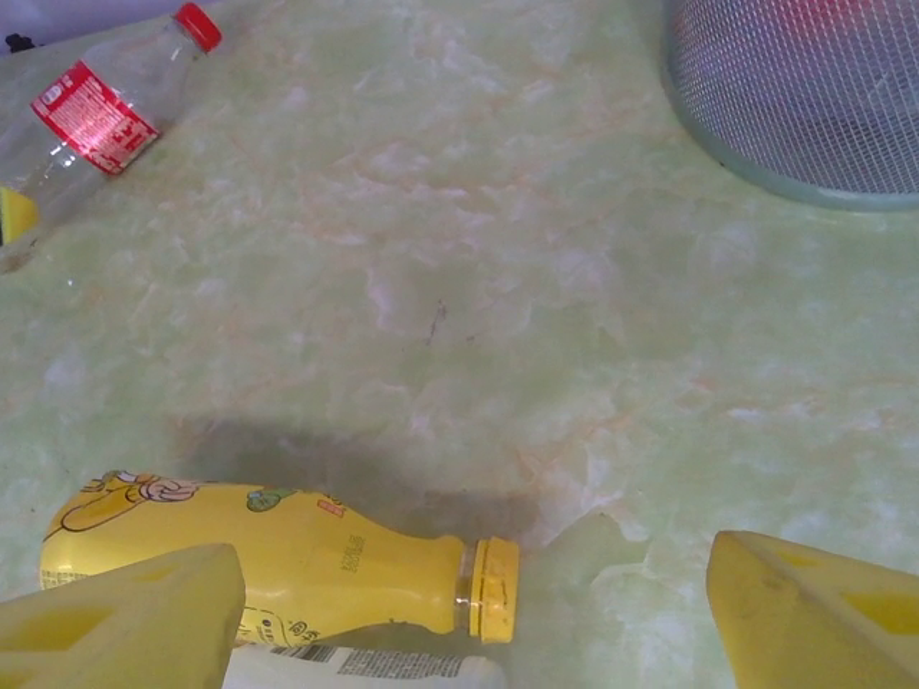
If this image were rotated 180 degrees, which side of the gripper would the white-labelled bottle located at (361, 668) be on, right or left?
right
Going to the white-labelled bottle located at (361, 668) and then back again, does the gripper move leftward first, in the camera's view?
yes
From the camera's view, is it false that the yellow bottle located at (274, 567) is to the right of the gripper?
yes
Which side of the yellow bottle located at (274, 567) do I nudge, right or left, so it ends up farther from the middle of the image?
right
